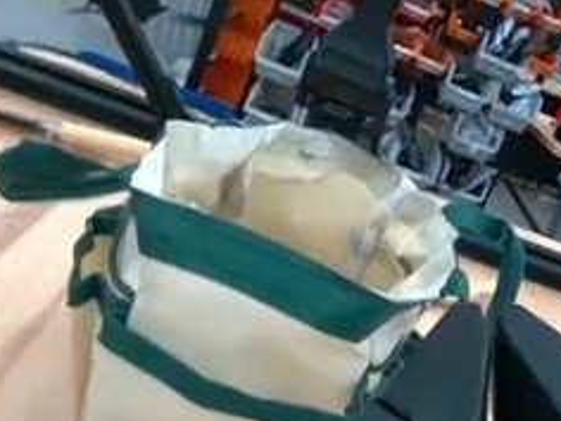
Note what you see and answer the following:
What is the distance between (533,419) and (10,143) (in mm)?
622

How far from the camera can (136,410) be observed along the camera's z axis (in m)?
0.266

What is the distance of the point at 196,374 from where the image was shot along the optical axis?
258 millimetres

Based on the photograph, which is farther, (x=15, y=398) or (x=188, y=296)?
(x=15, y=398)

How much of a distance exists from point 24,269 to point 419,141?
2061mm

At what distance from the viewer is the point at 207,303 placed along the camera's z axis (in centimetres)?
25.4

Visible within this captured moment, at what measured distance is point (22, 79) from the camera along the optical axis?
75.7cm

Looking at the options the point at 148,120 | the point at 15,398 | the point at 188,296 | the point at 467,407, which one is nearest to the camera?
the point at 467,407

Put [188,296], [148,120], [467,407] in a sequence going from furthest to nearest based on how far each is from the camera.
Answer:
[148,120] > [188,296] > [467,407]

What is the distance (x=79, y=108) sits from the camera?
755 mm

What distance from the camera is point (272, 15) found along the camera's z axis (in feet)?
8.797

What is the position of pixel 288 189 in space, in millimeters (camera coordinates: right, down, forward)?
(5, -10, 352)

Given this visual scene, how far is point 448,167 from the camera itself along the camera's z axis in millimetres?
2429

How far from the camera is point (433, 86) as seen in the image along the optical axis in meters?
2.338

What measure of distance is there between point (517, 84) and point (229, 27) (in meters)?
1.053

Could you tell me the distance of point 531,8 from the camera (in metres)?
2.195

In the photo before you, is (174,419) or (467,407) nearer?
(467,407)

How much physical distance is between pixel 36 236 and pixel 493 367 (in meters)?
0.472

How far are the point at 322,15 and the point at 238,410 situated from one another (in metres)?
2.463

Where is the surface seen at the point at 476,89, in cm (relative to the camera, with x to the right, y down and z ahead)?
(60.7, -37.5, 230.4)

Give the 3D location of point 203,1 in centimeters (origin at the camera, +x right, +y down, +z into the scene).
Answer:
(-26.0, -73.8, 277.5)

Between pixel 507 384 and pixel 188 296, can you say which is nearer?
pixel 507 384

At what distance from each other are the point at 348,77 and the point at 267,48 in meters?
2.019
